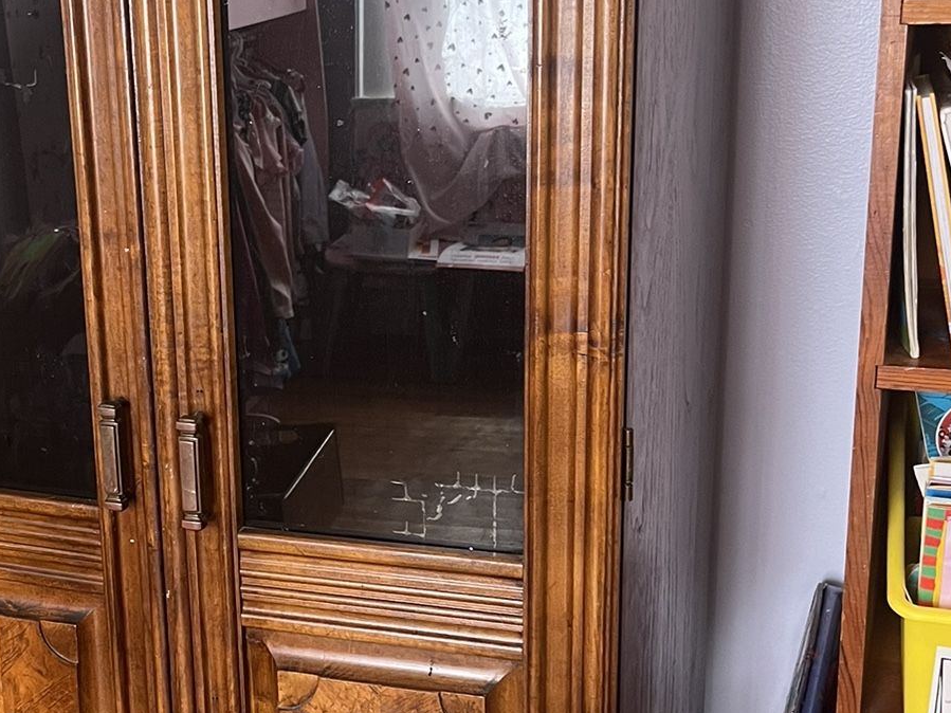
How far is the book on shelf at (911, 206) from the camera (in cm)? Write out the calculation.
Edge pixels: (909, 84), (911, 359)
True size ≈ 26.6 cm
Apparent size = √((911 − 909)² + (359 − 84)²) = 275 px
Focal length ≈ 1600 px
Distance from the camera = focal length × true size / apparent size = 1600 × 26.6 / 275 = 154.8 cm
